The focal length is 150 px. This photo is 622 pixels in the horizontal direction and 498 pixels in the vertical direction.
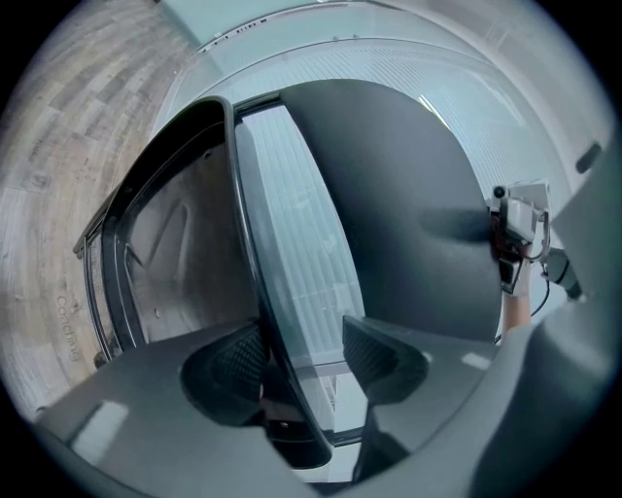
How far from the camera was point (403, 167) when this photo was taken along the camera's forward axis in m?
0.241

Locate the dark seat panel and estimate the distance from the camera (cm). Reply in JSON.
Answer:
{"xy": [389, 194], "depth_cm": 24.2}

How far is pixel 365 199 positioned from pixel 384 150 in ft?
0.409

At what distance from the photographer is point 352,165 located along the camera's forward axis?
0.254m

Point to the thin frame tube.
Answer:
[248, 243]

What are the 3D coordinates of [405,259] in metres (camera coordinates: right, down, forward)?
(0.172, 0.024, 0.229)

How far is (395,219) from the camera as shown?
0.238m

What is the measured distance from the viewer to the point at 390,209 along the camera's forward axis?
240 millimetres

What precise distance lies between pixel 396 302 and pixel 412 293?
0.035 metres

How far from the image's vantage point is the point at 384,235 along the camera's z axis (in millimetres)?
238

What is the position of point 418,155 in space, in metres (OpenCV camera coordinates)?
(0.236, -0.194, 0.239)

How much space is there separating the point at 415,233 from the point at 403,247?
0.121 ft

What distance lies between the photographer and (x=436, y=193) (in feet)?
0.747

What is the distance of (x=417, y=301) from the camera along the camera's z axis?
0.217 m

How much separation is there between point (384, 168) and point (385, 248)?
15.5 centimetres

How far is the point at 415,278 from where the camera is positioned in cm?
22.2
